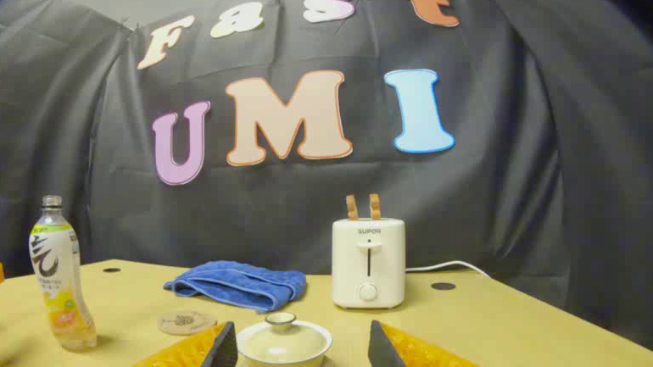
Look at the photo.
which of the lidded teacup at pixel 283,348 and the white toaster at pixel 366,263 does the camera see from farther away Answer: The white toaster
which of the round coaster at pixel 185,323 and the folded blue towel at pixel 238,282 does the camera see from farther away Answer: The folded blue towel
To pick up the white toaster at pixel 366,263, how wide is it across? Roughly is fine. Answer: ~13 cm
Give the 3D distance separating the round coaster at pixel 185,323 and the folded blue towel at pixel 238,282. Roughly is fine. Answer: ~16 cm
